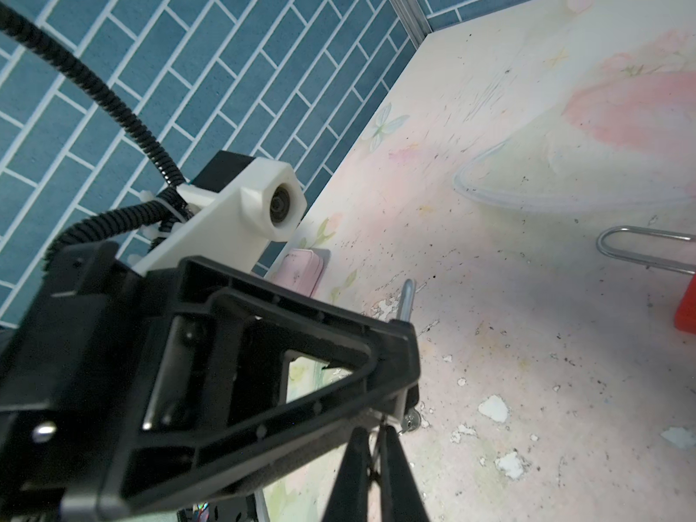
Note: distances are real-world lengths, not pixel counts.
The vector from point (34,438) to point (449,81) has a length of 55.7 centimetres.
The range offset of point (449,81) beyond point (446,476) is 25.4 centimetres.
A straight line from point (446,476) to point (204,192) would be 24.8 centimetres long.
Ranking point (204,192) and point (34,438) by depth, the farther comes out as point (204,192).
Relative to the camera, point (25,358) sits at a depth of 7.6 centimetres.
